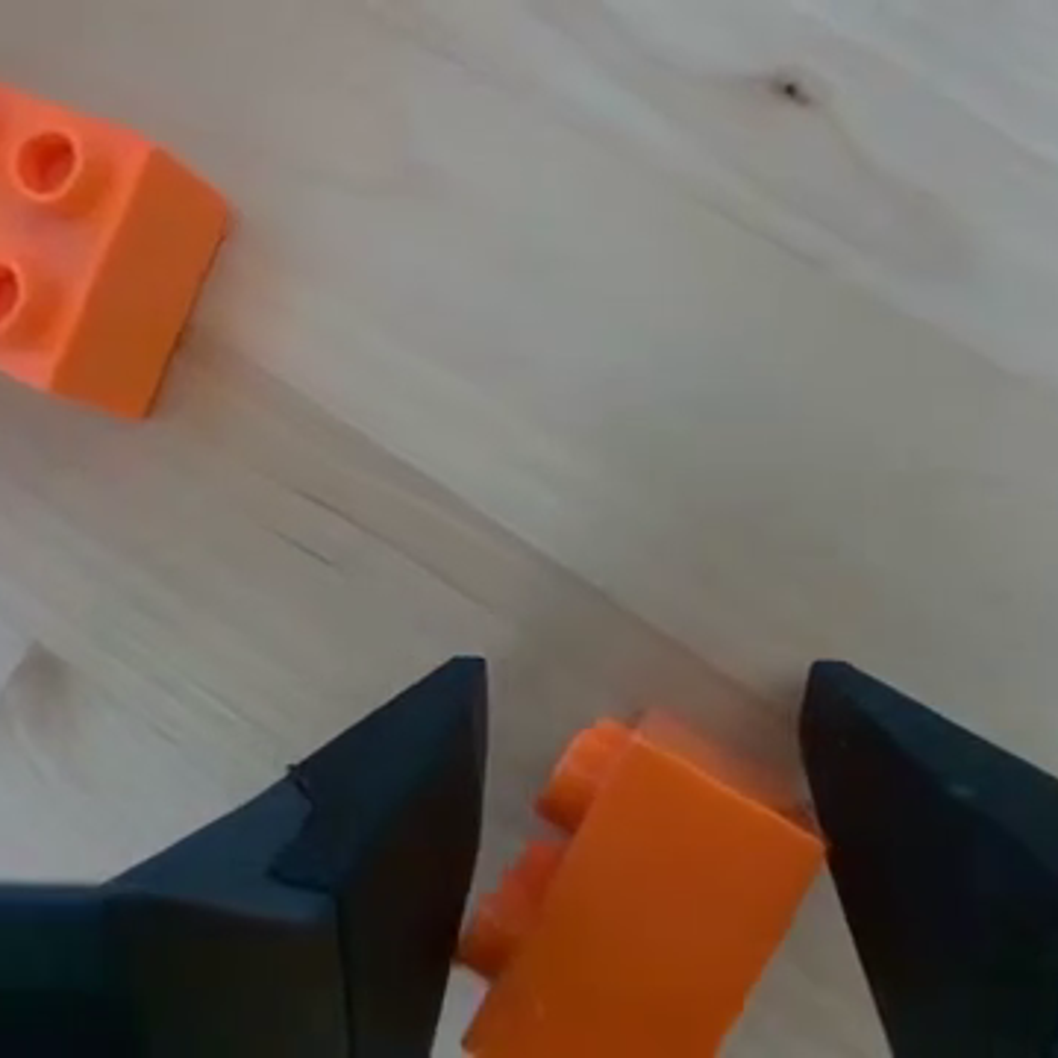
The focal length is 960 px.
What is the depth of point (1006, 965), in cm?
6.6
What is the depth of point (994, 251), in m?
0.10
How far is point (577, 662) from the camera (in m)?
0.11
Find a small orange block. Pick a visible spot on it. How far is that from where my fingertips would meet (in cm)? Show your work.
Where the fingertips would meet: at (652, 706), depth ≈ 11.0 cm
Small orange block: at (645, 886), depth ≈ 8.3 cm
Forward = object depth - fingertip depth = 8.3 - 11.0 = -2.7 cm
Right of the fingertips ≈ -0.3 cm
Down from the fingertips ≈ 1.1 cm
Total distance = √(forward² + right² + down²) = √((-2.7)² + (-0.3)² + 1.1²) = 2.9 cm
